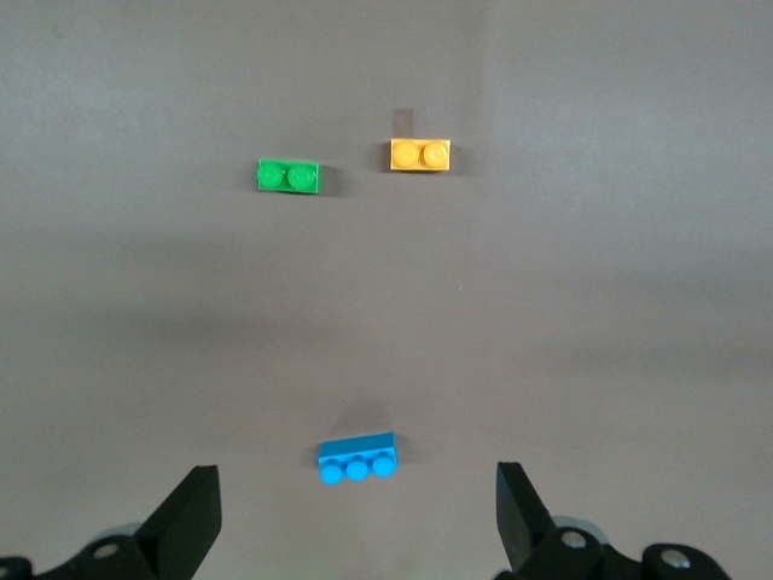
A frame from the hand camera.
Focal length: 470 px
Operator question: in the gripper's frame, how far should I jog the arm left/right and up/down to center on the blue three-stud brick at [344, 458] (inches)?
1.8 inches left / 6.7 inches down

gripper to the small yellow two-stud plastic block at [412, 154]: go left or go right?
right

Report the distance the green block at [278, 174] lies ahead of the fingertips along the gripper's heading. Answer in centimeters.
about 33.0 centimeters

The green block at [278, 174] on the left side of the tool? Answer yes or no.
yes

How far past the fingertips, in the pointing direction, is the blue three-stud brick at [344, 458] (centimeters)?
about 39.0 centimeters

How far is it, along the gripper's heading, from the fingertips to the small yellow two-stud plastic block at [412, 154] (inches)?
about 13.0 inches

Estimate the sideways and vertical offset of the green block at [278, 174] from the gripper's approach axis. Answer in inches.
4.1 inches left / 6.2 inches up

